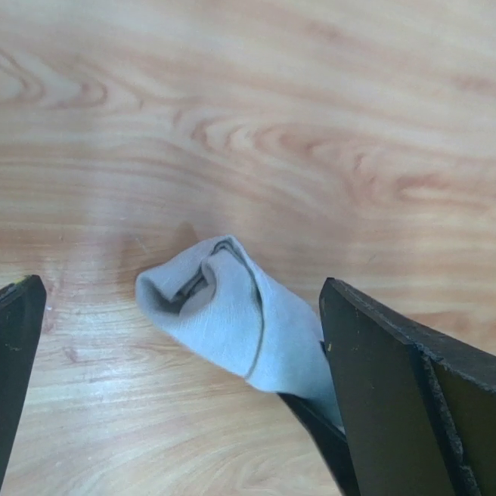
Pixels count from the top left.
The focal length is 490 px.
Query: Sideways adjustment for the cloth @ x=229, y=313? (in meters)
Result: From here, 0.021 m right.
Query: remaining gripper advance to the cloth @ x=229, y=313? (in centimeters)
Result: 3.2 cm along the approach axis.
